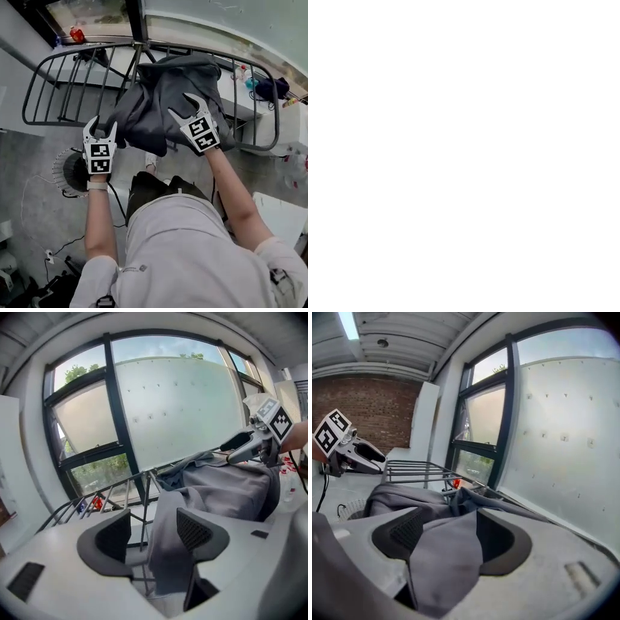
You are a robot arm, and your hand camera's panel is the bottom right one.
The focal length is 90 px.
[INFO] the spot at (508,458) distance from lens: 76.4 cm
[INFO] less depth (the spot at (521,403) vs the spot at (478,407)): the spot at (521,403)
[INFO] camera-to-spot at (423,410) distance: 104.8 cm
[INFO] the spot at (504,430) depth (from camera): 70.8 cm
